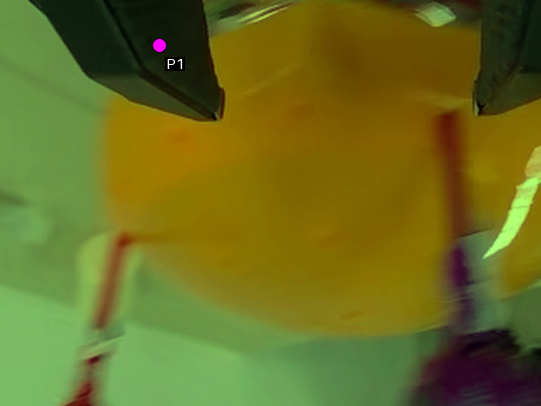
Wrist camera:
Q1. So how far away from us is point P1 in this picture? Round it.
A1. 0.08 metres.

